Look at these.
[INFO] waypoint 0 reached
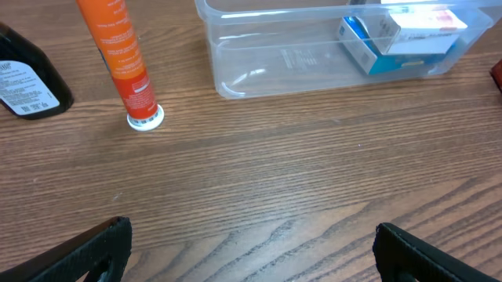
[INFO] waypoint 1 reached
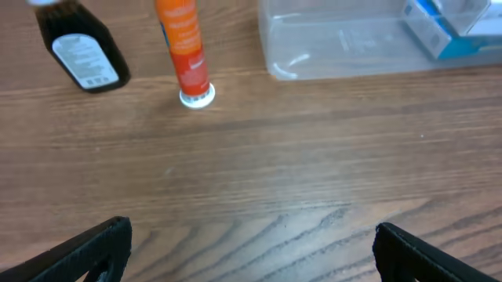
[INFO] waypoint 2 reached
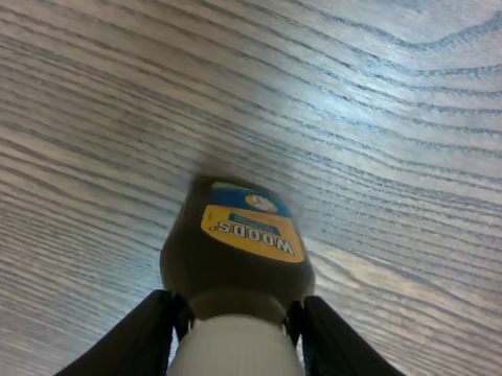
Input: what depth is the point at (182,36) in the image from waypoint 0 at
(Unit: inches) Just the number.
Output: 13.0
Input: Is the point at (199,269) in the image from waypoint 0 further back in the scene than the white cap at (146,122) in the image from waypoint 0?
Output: no
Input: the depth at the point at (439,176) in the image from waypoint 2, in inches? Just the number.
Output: 6.3
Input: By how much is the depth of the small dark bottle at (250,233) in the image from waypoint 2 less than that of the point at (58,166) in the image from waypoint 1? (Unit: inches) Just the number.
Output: 4.2
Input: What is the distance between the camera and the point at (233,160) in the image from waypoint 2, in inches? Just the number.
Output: 6.2
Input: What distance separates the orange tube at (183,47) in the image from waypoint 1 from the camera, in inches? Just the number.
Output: 7.5
